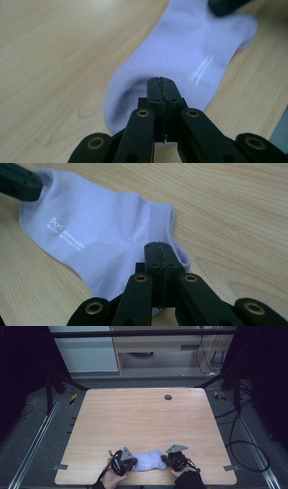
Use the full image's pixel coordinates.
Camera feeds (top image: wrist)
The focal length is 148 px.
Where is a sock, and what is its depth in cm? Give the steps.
Position in the image: (182, 61)
Opposite edges: (140, 46), (213, 95)
Apparent size = sqrt((213 - 140)^2 + (95 - 46)^2) = 88 px
Physical size ≈ 8.5 cm
Distance from the camera = focal length * physical size / apparent size = 148 * 8.5 / 88 = 14.3 cm
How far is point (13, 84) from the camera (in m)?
0.135
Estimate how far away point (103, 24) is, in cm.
16.9
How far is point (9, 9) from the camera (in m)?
0.173
